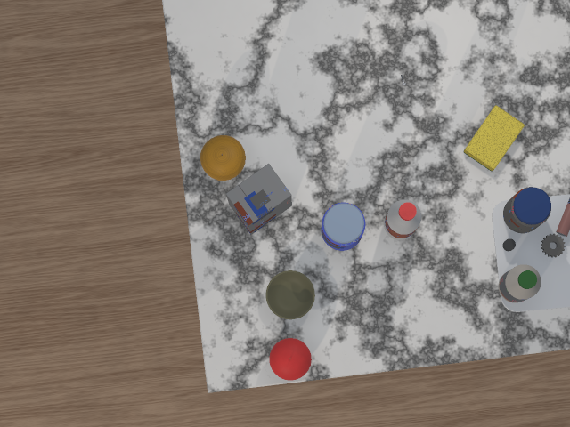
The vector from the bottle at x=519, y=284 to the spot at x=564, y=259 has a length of 0.21 m.
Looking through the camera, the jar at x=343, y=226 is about 3.23 m away.
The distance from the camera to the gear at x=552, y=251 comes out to 3.17 m.
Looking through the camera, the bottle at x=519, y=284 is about 3.00 m away.
